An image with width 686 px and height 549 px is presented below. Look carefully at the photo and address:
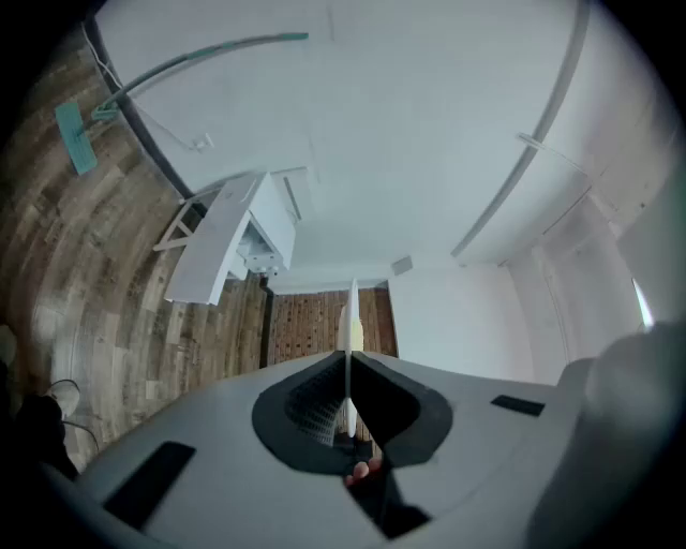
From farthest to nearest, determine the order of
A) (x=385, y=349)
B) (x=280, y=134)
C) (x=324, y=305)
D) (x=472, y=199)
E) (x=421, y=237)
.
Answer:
(x=324, y=305), (x=385, y=349), (x=421, y=237), (x=472, y=199), (x=280, y=134)

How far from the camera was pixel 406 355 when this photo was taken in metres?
1.316

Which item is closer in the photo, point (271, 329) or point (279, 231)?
point (279, 231)

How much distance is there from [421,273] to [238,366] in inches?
76.02

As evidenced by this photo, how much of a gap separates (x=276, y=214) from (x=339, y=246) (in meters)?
0.654

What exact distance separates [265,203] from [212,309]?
3.064 feet

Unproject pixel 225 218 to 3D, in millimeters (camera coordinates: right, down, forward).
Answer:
(-426, -196, 485)

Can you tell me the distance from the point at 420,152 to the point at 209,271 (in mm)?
991

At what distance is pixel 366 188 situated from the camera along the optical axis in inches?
33.14

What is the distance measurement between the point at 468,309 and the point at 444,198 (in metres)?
1.193

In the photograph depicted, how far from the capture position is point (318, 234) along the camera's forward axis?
3.842ft

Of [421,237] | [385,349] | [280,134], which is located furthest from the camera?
[385,349]

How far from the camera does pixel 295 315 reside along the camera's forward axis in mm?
1668

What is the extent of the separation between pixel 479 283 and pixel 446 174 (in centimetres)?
140.0

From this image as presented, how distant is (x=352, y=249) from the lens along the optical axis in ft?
4.485

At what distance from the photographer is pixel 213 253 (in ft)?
1.351

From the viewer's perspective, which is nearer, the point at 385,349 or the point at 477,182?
the point at 477,182

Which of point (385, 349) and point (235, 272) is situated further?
point (385, 349)

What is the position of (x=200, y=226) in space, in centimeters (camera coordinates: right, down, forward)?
(-55.1, -17.7, 48.6)

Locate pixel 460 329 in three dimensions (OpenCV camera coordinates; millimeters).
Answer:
(1134, 560, 1348)

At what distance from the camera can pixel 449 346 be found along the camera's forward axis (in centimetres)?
129.9

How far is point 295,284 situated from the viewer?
64.32 inches

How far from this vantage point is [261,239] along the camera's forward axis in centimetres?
82.8
